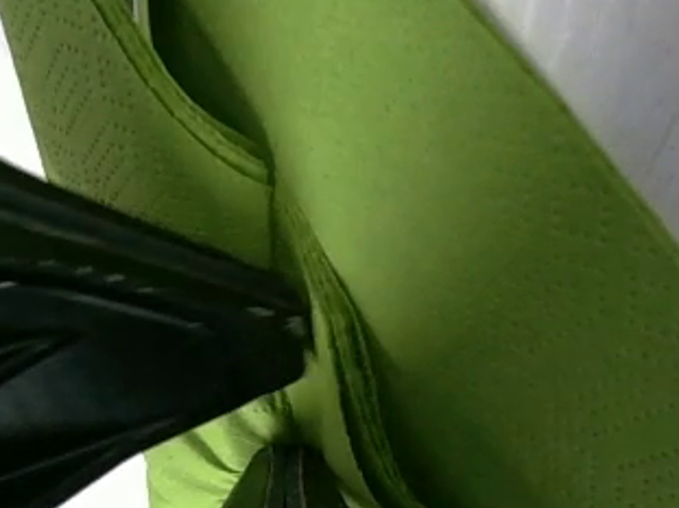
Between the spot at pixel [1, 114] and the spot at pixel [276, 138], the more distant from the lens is the spot at pixel [1, 114].
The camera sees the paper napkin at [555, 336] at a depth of 10.1 centimeters.
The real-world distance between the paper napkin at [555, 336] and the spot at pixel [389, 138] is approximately 3.0 centimeters.
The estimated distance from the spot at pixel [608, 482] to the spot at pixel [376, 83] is 5.9 centimeters.
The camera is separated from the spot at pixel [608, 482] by 10.9 centimeters.
